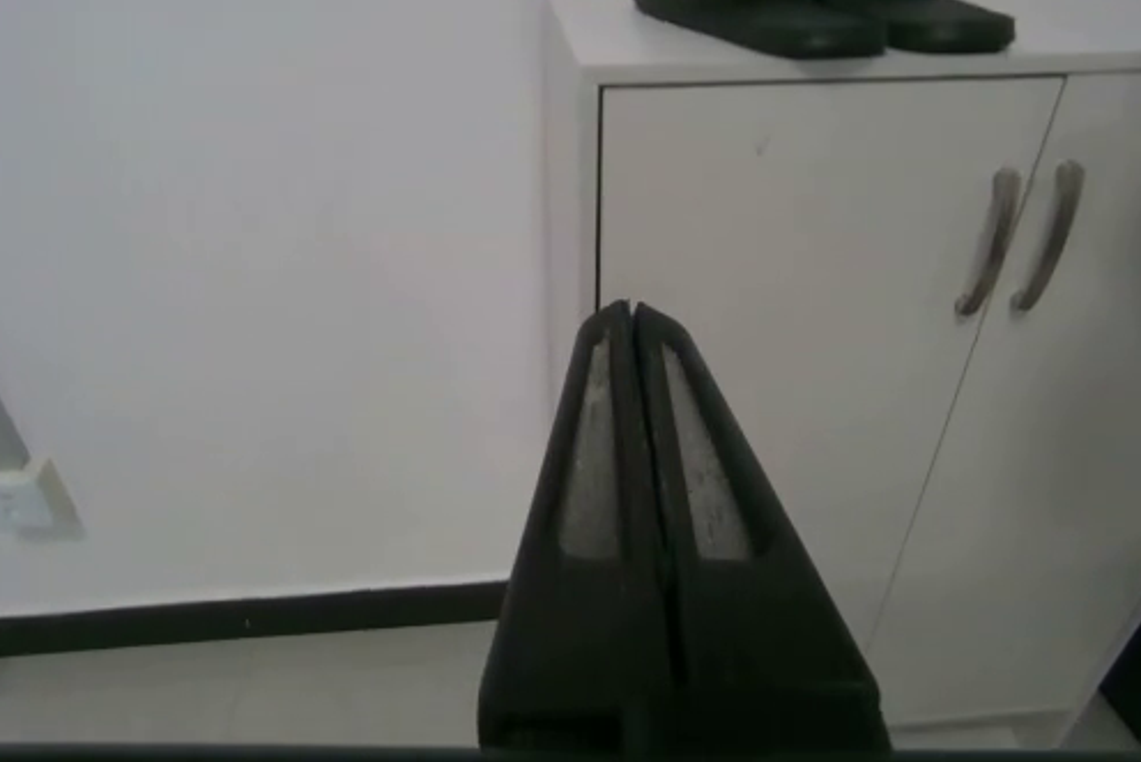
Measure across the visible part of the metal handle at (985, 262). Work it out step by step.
Physical span ≈ 7.8 cm
Edge pixels: (969, 314), (1014, 171)
Span in the image = √((1014 - 969)² + (314 - 171)²) = 150 px
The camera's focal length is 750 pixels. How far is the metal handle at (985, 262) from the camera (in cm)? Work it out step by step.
Depth = focal length · physical span / span in the image = 750 · 7.8 / 150 = 39.0 cm
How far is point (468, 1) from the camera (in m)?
0.536
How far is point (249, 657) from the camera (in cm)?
82.1
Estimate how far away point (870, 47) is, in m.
0.332
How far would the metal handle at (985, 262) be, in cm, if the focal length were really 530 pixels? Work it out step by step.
Depth = focal length · physical span / span in the image = 530 · 7.8 / 150 = 27.6 cm
